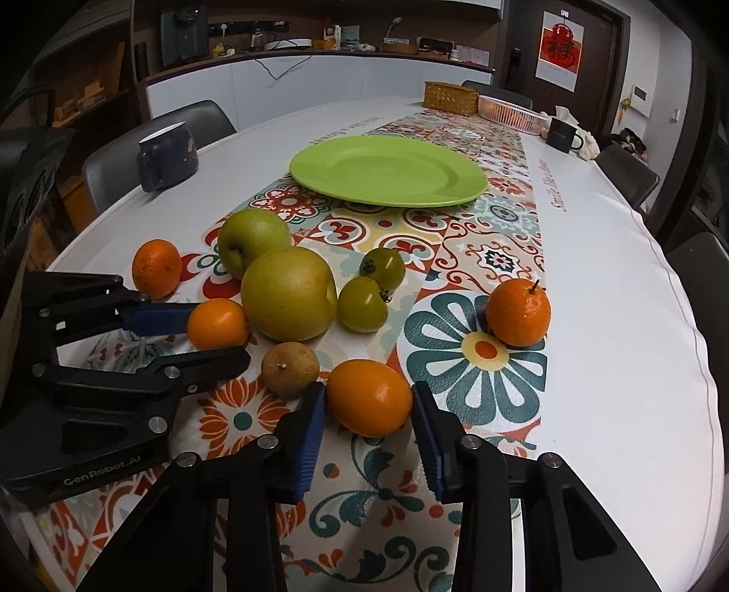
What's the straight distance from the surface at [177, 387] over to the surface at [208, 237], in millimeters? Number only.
170
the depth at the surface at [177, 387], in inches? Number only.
3.5
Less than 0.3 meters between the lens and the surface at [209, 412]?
Yes.
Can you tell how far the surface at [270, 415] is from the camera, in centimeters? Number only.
12.3
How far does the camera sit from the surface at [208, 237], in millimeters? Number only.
213
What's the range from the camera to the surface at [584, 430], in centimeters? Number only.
11.6
